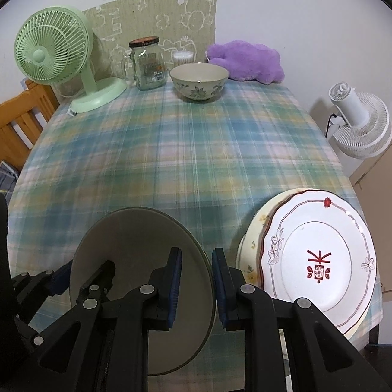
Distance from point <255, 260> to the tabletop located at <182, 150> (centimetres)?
They're about 20.3 cm apart.
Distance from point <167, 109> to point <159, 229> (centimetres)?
They're about 31.3 cm apart.
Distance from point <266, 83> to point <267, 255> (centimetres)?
They're about 48.7 cm apart.
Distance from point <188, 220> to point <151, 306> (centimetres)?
They're about 16.8 cm apart.
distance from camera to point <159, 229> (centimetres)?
Looks like 12.7 cm.
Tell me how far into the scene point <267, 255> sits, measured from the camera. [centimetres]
Around 16.1 cm.
